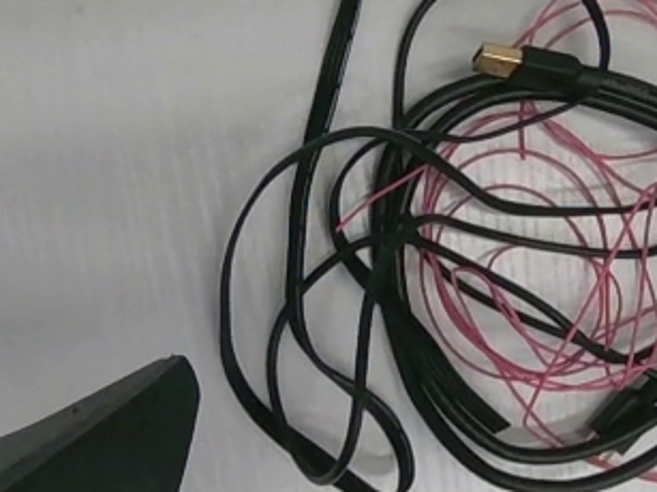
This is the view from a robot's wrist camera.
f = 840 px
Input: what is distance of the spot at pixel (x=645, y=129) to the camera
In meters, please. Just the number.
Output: 0.275
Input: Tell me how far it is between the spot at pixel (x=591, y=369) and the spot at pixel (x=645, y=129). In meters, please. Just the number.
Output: 0.083
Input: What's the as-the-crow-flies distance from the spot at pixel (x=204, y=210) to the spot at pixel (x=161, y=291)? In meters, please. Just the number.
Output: 0.028
